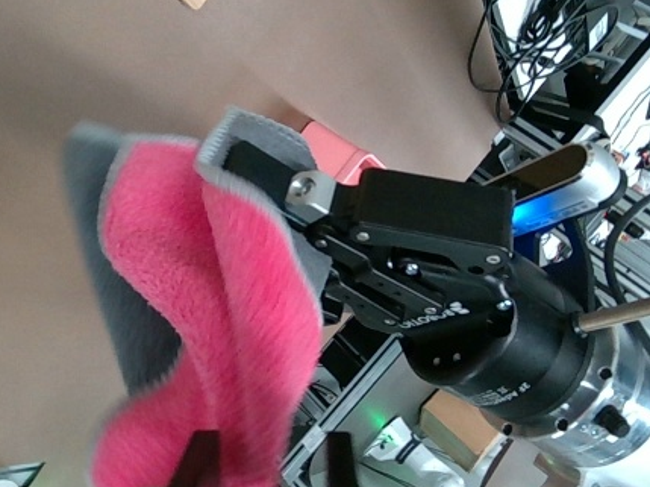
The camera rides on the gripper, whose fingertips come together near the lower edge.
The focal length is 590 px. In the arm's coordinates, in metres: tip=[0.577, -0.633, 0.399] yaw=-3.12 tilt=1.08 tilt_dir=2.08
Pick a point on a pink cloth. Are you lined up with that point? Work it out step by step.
Pink cloth: at (197, 314)
Spot straight below the gripper: (220, 402)
Offset right in the picture ≈ 0.011 m, ignoring height (the point only appears left of the landing spot because of the viewpoint)
Offset up in the picture ≈ 0.009 m
Picture right, in the arm's axes = (cos(yaw), sin(yaw)) = (cos(-3.12), sin(-3.12)) = (-1.000, -0.022)
Picture up, in the arm's axes = (-sin(yaw), cos(yaw)) = (0.022, -1.000)
Move = offset right * picture right + offset up * picture up = 0.011 * (-1.000, -0.022) + 0.009 * (0.022, -1.000) = (-0.011, -0.009) m
New position = tip + move = (0.577, -0.633) + (-0.011, -0.009) = (0.566, -0.642) m
Distance to move = sqrt((-0.011)^2 + (-0.009)^2) = 0.014 m
Lined up (within 0.02 m)? 0.014 < 0.02, so yes
